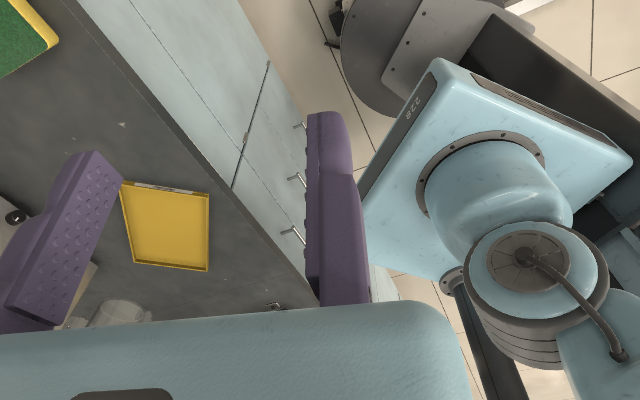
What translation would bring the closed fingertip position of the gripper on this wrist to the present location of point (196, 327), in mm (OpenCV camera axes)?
(-18, 44, -56)

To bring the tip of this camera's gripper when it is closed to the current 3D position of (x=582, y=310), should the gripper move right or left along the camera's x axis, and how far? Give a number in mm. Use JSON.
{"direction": "right", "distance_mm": 214}

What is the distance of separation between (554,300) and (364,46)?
0.84 m

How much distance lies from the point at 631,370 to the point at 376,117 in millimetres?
1216

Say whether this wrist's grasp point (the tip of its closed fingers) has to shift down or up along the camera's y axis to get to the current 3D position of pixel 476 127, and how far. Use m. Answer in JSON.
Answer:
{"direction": "up", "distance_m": 0.065}

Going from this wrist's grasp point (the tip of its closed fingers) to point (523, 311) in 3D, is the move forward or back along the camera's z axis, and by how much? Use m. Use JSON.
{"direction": "forward", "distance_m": 0.184}

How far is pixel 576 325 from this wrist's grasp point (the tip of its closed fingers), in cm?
29.6

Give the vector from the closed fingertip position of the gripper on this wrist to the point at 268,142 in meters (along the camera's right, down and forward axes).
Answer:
(-0.128, -0.124, 0.791)

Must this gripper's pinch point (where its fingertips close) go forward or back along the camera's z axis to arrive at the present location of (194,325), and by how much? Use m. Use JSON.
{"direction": "back", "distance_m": 0.055}

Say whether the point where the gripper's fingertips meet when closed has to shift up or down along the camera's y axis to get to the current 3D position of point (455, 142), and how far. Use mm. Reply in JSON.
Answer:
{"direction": "up", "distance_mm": 49}

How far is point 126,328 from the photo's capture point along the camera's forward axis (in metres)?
0.07

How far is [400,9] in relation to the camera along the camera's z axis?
35.65 inches

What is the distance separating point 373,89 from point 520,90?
16.71 inches

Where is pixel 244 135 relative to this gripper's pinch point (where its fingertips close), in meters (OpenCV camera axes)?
(-0.163, -0.120, 0.670)

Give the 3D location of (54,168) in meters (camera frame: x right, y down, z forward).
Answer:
(-0.415, -0.049, 0.559)

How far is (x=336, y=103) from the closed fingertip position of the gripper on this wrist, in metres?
1.28

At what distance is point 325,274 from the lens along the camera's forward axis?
7.6 centimetres

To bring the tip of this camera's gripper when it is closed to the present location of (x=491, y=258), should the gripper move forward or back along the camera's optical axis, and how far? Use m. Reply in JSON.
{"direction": "forward", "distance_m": 0.221}

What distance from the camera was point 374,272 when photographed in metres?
1.58

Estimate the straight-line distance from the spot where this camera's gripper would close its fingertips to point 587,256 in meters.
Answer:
0.31
